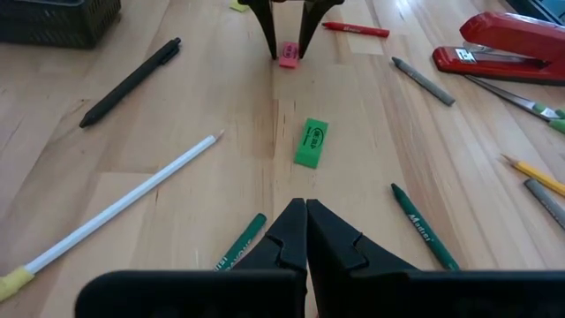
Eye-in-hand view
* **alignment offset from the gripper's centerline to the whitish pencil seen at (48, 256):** 15.4 centimeters to the left, 6.2 centimeters down
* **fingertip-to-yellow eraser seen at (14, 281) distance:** 18.6 centimeters
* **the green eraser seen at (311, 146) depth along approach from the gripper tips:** 13.7 centimeters
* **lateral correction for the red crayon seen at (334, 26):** right
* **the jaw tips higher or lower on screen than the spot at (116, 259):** higher
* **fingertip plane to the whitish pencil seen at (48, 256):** 4.7 centimeters
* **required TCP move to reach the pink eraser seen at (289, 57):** 0.1 centimeters to the left, 5.0 centimeters up, 24.5 centimeters forward
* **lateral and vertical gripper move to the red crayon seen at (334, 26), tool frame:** 5.9 centimeters to the right, 8.8 centimeters up
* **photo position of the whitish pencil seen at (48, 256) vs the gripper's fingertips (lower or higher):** lower
